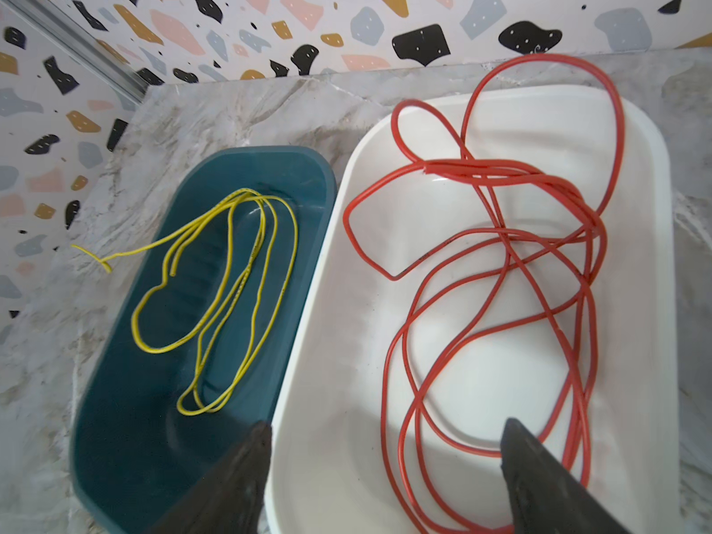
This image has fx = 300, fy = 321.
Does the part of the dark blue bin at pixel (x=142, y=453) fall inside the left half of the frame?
yes
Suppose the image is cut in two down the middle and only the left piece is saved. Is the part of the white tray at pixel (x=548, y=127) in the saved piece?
no
